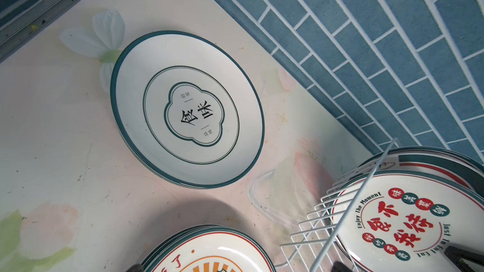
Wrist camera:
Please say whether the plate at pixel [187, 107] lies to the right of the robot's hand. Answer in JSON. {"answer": false}
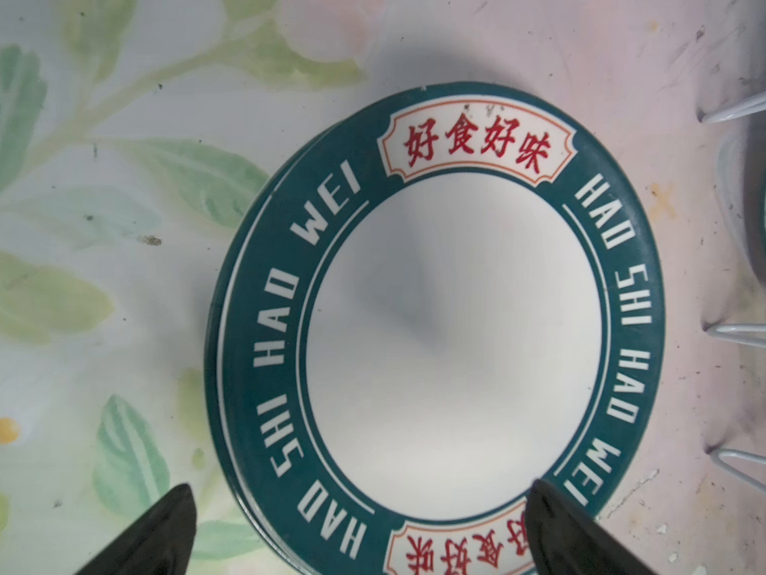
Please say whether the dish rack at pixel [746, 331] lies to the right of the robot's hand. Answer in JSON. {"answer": true}
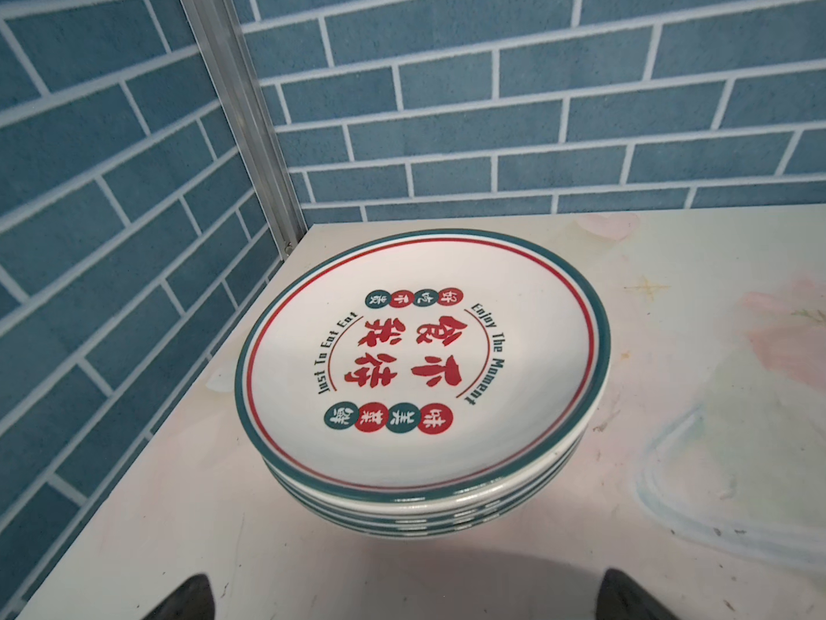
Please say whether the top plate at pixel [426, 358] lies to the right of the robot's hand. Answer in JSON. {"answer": true}
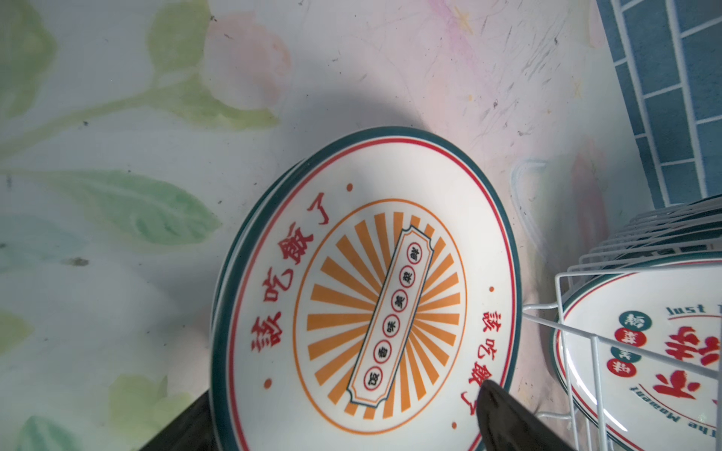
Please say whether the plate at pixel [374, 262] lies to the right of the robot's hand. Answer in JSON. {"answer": true}
